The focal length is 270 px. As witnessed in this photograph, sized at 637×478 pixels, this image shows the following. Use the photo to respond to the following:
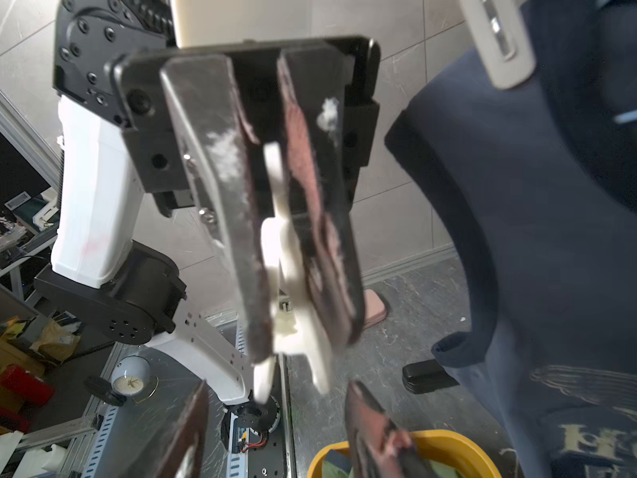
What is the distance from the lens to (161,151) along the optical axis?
0.093m

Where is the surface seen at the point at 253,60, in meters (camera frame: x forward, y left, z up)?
(0.085, 0.022, 0.054)

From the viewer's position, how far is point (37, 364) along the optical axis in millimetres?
1791

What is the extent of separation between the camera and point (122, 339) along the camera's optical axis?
277mm

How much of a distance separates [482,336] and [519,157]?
13.6 cm

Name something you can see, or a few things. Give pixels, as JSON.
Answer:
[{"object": "white clothespin", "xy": [283, 264]}]

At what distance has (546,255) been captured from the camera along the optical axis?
170 millimetres

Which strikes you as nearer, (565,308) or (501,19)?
(501,19)

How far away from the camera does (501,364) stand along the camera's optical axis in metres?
0.228

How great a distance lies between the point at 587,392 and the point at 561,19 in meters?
0.229

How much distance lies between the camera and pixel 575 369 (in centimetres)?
21.1

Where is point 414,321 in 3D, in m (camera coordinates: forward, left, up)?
(0.602, -0.196, -0.164)

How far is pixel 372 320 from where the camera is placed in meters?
0.613

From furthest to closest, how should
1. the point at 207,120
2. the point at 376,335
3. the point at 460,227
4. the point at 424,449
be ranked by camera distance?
the point at 376,335
the point at 424,449
the point at 460,227
the point at 207,120

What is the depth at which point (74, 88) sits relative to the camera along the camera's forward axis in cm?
14.4

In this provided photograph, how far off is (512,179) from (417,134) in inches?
2.05

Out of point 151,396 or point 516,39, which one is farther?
point 151,396

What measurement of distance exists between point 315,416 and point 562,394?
0.404 m
